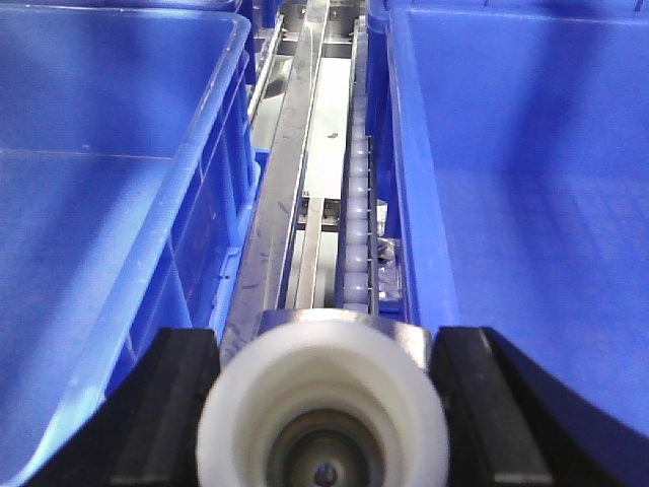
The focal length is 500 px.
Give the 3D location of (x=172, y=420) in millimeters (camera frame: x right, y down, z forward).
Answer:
(-24, 31, 80)

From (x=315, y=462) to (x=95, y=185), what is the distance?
49.1 centimetres

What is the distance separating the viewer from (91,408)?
181mm

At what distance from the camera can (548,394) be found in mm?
81

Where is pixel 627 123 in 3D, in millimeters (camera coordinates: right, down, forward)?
(284, -97, 474)

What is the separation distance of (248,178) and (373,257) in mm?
151

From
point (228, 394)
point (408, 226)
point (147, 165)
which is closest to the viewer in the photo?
point (228, 394)

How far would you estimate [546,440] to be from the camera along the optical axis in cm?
7.4

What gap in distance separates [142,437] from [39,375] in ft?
1.16

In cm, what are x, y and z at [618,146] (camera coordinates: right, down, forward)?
(28.7, -7.9, 49.4)

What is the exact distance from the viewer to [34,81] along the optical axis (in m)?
0.50

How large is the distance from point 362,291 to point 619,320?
0.21m

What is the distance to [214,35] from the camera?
18.07 inches

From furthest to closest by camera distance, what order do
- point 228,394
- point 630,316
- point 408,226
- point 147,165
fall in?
point 147,165
point 630,316
point 408,226
point 228,394

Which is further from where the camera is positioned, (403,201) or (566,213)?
(566,213)

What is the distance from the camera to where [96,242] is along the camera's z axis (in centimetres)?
46.6

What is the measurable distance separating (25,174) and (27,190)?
0.03 metres

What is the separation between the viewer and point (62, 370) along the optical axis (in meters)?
0.37

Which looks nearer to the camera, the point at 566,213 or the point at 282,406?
the point at 282,406

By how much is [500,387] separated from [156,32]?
0.47 m

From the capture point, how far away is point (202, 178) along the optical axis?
33.2 centimetres

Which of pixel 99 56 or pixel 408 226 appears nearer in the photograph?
pixel 408 226

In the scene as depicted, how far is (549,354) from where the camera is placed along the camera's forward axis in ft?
1.26
